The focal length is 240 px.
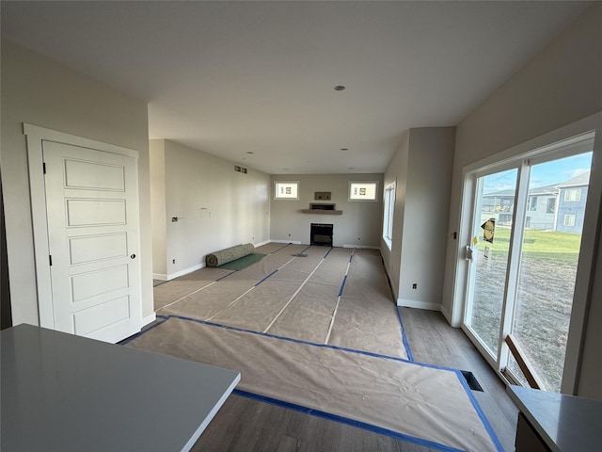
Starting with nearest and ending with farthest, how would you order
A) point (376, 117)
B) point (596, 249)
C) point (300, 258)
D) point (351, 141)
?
point (596, 249) → point (376, 117) → point (351, 141) → point (300, 258)

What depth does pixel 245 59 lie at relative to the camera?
6.37 ft

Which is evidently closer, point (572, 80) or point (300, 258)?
point (572, 80)

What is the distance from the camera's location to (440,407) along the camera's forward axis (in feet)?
6.12

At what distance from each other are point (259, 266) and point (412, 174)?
3.93m

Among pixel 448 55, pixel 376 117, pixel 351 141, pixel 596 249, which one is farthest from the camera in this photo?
pixel 351 141

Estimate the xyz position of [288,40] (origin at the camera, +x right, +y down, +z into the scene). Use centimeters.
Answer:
(-9, -131, 171)

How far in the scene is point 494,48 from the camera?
1727 millimetres

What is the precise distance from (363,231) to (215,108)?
681 cm

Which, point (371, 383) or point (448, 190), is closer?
point (371, 383)

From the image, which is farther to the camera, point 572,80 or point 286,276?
point 286,276

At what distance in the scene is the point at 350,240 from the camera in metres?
8.83

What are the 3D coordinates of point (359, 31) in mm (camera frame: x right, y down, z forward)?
(390, -1288, 1596)

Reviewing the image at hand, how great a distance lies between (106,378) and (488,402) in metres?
2.61

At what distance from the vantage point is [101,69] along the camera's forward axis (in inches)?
84.6

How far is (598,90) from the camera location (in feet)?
4.24

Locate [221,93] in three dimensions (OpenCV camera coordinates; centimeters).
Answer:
(-84, -140, 254)

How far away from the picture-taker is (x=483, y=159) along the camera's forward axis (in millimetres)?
2561

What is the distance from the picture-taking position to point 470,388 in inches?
81.6

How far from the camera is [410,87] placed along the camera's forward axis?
2.32 meters

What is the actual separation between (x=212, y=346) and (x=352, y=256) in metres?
5.31

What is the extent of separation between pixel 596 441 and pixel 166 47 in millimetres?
2932

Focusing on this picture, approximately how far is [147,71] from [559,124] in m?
3.18
